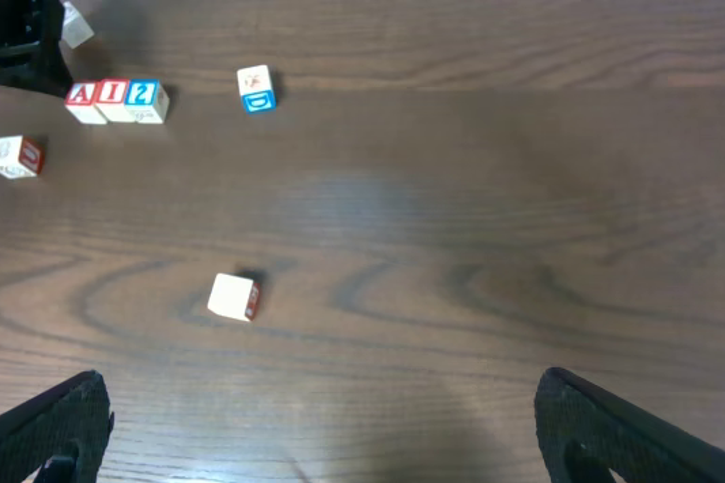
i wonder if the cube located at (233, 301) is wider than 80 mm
No.
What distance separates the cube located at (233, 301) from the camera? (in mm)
352
